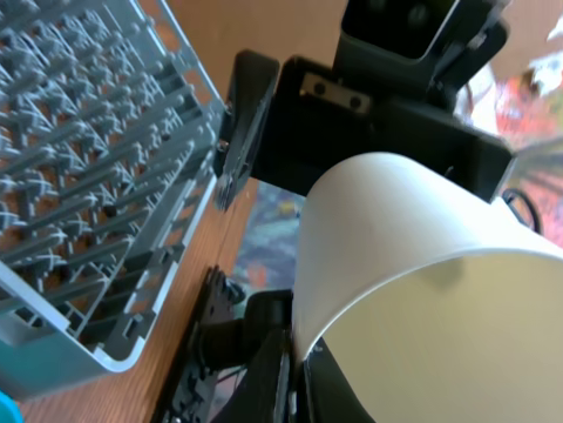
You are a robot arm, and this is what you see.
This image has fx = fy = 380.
Input: quick q: pixel (103, 27) under 200 millimeters from the cam? Return a boolean.
Output: False
Input: Pixel (198, 197) or pixel (421, 76): which one is nearer the camera?
Output: In the comparison between pixel (198, 197) and pixel (421, 76), the closer to the camera is pixel (421, 76).
Input: what is distance of pixel (169, 145) to the camera
A rough figure will do.
Output: Measured from the camera, pixel (169, 145) is 574 millimeters away.
Input: Now determine: pixel (456, 350) or pixel (202, 387), which is farther from the camera?
Output: Of pixel (456, 350) and pixel (202, 387), the camera is farther from pixel (202, 387).
Input: Pixel (174, 65) is how far from the camera? A rough figure will do.
Output: The picture puts pixel (174, 65) at a depth of 611 millimeters.
